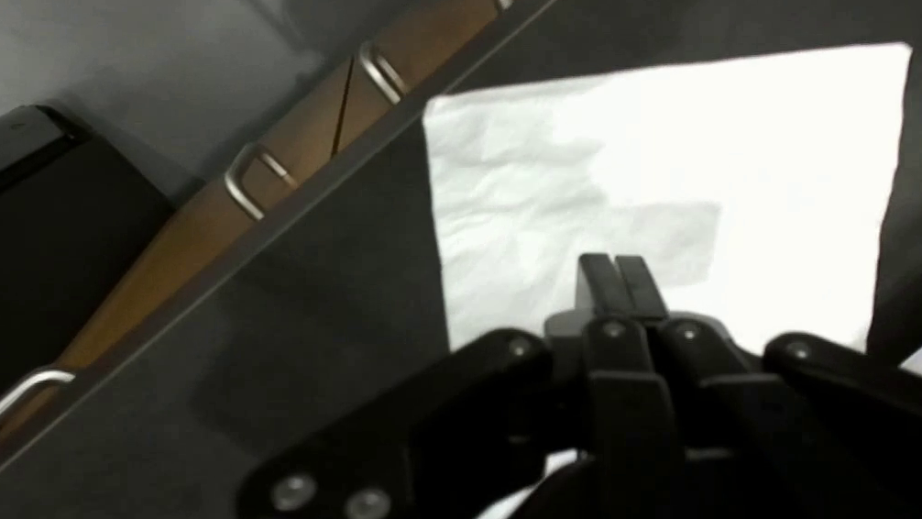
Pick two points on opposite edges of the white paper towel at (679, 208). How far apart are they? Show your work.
Actual size ≈ 14.9 cm
Edge pixels: (435, 226), (889, 194)
Size in pixels = sqrt((889 - 435)^2 + (226 - 194)^2) = 455 px
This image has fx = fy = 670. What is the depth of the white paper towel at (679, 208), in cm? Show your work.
Depth = focal length * actual size / size in pixels = 670 * 14.9 / 455 = 21.9 cm
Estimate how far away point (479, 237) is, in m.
0.20
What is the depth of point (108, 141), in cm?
98.7
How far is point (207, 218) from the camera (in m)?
0.63
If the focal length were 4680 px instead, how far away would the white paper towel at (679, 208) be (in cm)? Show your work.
Depth = focal length * actual size / size in pixels = 4680 * 14.9 / 455 = 153.3 cm
